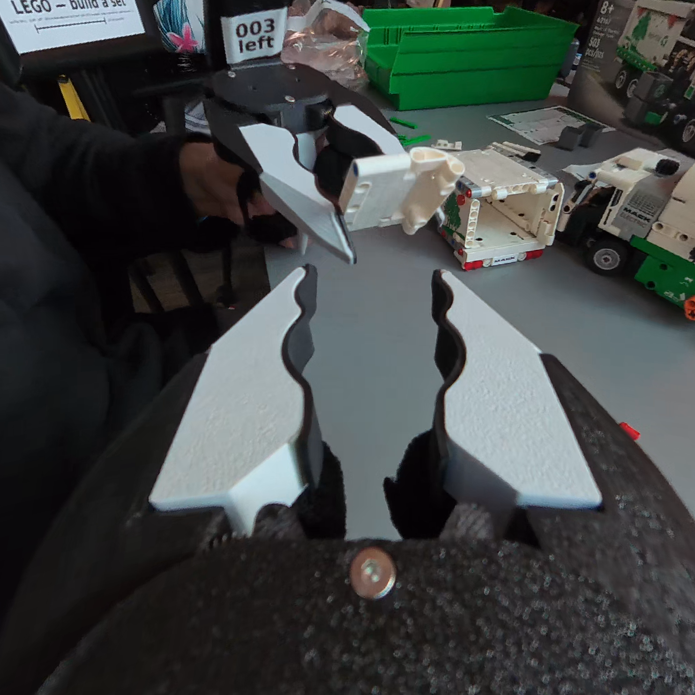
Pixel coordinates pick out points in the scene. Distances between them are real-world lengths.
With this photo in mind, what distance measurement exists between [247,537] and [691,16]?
2.129 feet

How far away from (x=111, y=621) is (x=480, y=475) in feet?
0.18

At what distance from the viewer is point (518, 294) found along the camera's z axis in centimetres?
27.5

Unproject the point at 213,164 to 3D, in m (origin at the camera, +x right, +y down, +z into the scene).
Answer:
(-0.101, -0.141, 0.287)

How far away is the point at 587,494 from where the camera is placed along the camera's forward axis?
0.06 metres

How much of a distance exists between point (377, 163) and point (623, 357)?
8.12 inches

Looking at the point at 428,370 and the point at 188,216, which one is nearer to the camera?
the point at 428,370

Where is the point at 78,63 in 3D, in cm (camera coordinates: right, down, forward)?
(-31.9, -34.2, 45.1)

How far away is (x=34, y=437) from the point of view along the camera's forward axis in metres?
0.24

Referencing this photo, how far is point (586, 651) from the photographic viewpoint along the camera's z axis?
44 mm

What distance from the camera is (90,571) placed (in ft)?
0.20

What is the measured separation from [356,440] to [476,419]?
0.14 meters

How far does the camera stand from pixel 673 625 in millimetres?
48

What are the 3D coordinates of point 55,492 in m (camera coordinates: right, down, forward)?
(-0.155, 0.076, 0.226)

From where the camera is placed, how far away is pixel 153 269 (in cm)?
146.7

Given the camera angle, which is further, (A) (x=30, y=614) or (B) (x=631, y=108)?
(B) (x=631, y=108)

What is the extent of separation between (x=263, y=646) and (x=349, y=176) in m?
0.15

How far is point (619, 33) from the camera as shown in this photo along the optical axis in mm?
437

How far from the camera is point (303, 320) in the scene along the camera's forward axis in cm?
10.6

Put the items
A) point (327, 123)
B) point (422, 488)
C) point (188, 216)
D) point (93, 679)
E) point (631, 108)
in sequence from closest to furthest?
point (93, 679) → point (422, 488) → point (327, 123) → point (188, 216) → point (631, 108)

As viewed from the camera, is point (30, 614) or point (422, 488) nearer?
point (30, 614)

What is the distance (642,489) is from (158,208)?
1.218 feet

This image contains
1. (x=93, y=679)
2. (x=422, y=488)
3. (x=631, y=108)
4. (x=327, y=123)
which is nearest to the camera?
(x=93, y=679)
